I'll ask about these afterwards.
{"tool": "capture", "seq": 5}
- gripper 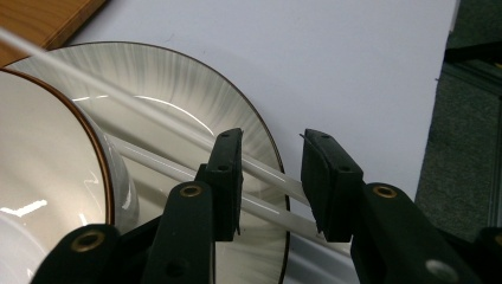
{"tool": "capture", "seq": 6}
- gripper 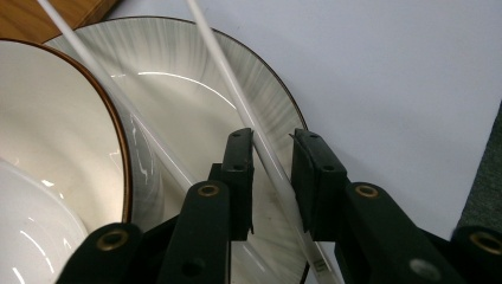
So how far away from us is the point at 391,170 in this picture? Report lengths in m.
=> 0.137m
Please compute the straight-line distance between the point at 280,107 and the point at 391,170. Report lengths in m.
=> 0.071m
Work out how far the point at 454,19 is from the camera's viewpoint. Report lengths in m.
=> 0.163m
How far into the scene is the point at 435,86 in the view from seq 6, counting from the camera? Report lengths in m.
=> 0.150m
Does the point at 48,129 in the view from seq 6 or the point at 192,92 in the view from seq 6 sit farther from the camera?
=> the point at 192,92 in the view from seq 6
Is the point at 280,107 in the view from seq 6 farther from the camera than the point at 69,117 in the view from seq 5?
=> yes
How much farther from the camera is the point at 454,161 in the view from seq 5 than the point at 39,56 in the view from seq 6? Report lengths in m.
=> 0.774m
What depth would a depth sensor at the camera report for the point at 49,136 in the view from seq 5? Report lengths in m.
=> 0.102m
